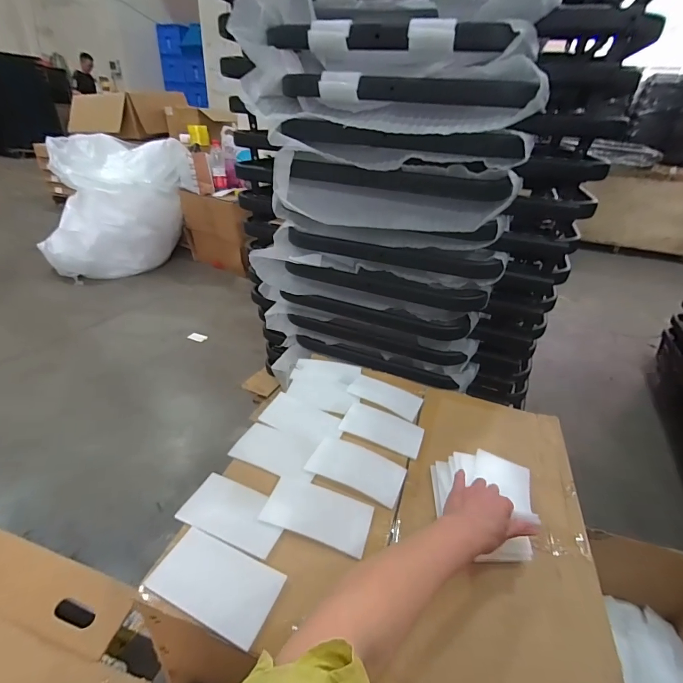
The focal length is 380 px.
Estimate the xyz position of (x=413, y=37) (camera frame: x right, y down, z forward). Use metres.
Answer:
(0.131, -0.551, 0.682)

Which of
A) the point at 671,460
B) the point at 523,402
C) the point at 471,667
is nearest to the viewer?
the point at 471,667

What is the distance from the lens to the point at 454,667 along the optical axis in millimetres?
386

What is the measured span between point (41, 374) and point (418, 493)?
6.314ft

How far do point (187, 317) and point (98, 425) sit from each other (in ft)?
2.999

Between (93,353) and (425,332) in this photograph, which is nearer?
(425,332)

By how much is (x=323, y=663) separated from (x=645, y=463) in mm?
1668

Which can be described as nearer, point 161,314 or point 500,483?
point 500,483

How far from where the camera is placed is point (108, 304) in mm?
2211

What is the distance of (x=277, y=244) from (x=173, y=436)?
895 millimetres

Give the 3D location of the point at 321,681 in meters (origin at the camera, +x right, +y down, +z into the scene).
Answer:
(-0.012, 0.204, 0.226)

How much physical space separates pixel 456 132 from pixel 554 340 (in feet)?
4.653

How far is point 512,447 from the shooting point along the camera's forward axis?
678mm

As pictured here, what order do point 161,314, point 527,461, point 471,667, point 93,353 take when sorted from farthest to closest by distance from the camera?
point 161,314
point 93,353
point 527,461
point 471,667

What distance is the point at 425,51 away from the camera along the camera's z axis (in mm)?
693

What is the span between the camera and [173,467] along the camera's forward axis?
4.513 feet

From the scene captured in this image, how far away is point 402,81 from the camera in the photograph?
0.724 meters

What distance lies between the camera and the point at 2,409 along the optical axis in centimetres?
162.3

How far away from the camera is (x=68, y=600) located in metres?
0.814

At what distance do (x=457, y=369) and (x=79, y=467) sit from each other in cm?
131.2

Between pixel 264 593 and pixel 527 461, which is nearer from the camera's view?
pixel 264 593

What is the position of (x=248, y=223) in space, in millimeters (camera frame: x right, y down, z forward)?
(-301, -380, 1217)

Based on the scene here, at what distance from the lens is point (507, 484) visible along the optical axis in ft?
1.800
